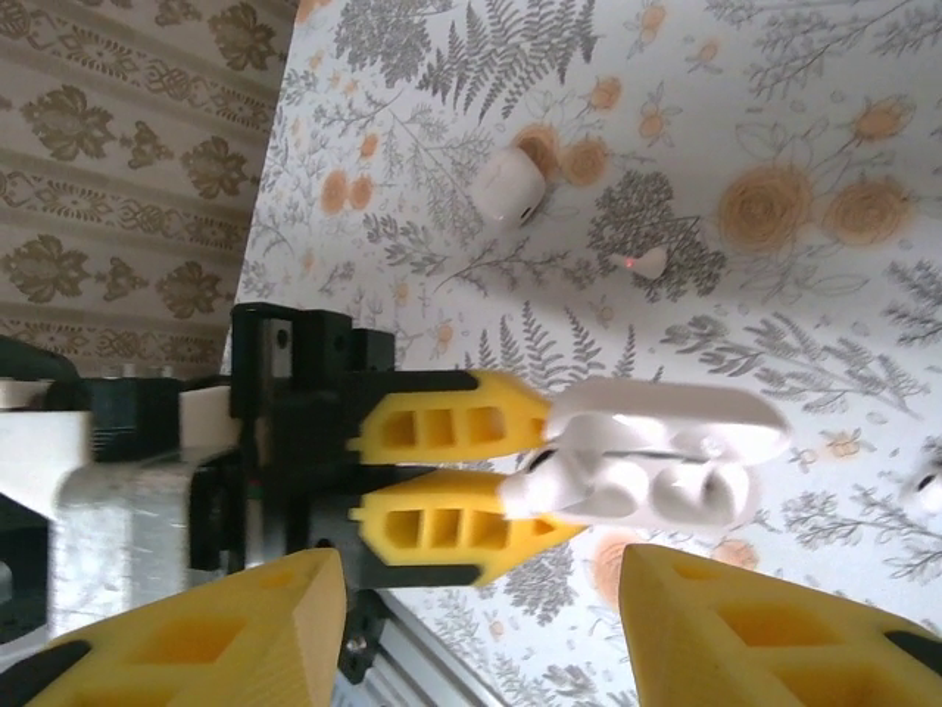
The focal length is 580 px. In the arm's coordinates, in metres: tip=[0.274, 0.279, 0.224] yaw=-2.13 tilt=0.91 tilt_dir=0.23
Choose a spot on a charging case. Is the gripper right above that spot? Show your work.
Charging case: at (661, 472)
Where the gripper would land: (679, 520)
Gap right in the image ≈ -0.002 m
Gap up in the image ≈ 0.013 m
Image right, in the arm's axes = (cos(yaw), sin(yaw)) = (cos(-2.13), sin(-2.13)) = (-0.531, -0.848)
Image up, in the arm's axes = (-sin(yaw), cos(yaw)) = (0.848, -0.531)
Move = gap right * image right + gap up * image up = -0.002 * (-0.531, -0.848) + 0.013 * (0.848, -0.531) = (0.012, -0.005) m
Target = tip + move = (0.274, 0.279) + (0.012, -0.005) = (0.286, 0.274) m
Length of the move = sqrt(0.012^2 + (-0.005)^2) = 0.013 m
Lined up (within 0.02 m)? 0.013 < 0.02, so yes
